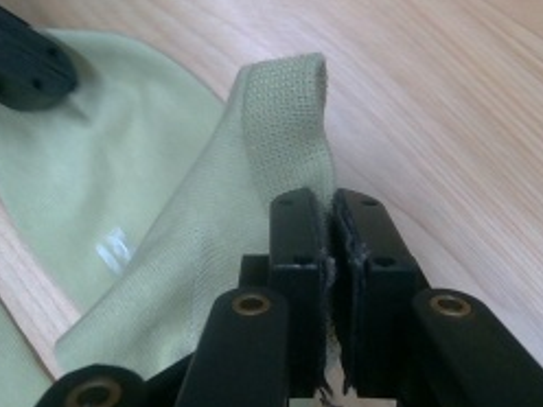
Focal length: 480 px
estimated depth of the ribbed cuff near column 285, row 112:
0.107 m
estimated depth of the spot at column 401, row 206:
0.163 m
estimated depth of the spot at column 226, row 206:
0.113 m
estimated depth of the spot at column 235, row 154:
0.113 m
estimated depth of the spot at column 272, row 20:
0.178 m
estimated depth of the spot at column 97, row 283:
0.152 m
